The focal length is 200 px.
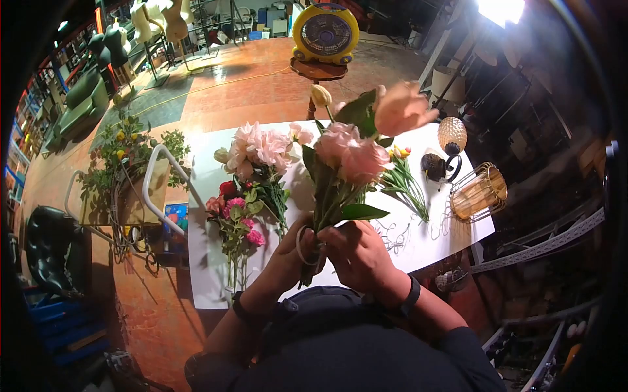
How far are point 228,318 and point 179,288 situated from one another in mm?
1290

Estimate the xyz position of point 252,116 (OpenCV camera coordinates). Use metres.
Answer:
(-0.592, -0.748, 1.809)

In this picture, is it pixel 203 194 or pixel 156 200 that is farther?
pixel 203 194

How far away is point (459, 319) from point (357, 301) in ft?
0.70

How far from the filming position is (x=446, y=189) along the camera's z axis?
2.597 feet

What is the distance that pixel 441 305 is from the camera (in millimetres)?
254

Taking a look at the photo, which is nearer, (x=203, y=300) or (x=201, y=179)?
(x=203, y=300)

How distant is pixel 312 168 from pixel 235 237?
415 mm

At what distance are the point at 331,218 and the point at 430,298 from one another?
228 mm

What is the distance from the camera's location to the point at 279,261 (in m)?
0.25

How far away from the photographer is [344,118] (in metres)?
0.22

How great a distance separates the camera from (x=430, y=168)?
2.586 ft

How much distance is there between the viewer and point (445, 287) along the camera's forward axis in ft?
3.72

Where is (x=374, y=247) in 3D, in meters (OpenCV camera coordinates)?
(0.078, 0.070, 0.241)

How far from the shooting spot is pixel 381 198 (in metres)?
0.74

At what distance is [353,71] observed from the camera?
7.666 ft

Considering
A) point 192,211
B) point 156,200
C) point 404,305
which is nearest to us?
point 404,305

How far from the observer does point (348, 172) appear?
0.647 ft

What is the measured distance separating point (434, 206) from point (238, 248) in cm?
77.5

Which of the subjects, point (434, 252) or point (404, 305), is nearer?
point (404, 305)

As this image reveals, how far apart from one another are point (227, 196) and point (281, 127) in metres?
0.30

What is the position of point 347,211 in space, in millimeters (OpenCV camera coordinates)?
(41, 23, 239)

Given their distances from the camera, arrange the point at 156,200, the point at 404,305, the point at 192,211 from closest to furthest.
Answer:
the point at 404,305, the point at 156,200, the point at 192,211
